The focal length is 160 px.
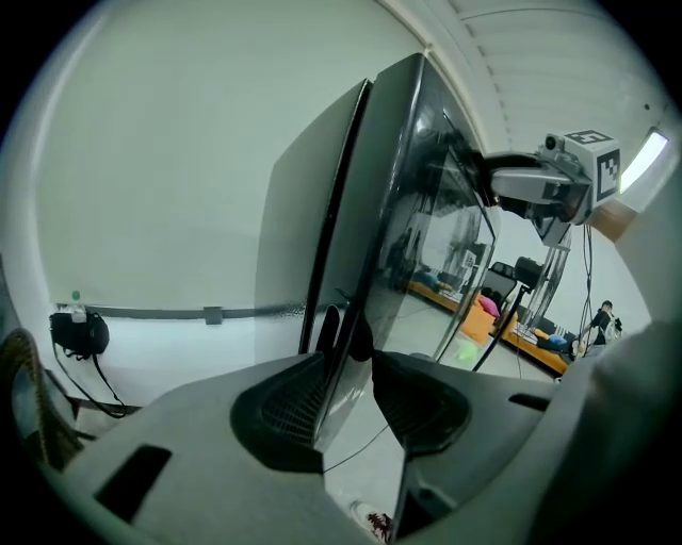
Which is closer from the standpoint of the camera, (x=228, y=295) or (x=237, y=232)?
(x=237, y=232)

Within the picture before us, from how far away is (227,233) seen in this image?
524mm

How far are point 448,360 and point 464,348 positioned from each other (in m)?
0.358

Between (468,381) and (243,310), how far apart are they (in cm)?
86.6

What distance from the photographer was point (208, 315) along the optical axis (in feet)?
1.953

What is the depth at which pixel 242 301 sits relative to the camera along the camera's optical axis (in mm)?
680

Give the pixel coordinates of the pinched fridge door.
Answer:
(405, 181)

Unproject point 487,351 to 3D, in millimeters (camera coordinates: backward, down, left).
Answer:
(-825, 541, -964)

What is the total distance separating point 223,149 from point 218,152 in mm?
18

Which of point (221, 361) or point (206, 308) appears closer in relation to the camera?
point (221, 361)

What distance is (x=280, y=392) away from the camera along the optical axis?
0.180 feet

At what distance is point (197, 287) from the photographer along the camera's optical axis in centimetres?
52.5

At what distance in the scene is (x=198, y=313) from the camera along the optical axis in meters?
0.581

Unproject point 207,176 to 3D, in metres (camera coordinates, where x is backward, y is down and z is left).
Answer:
(-0.397, -0.330, 0.472)

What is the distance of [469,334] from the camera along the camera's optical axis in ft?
4.523

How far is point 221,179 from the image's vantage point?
0.430m

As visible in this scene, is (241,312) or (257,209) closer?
(257,209)

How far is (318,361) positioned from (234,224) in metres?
0.643
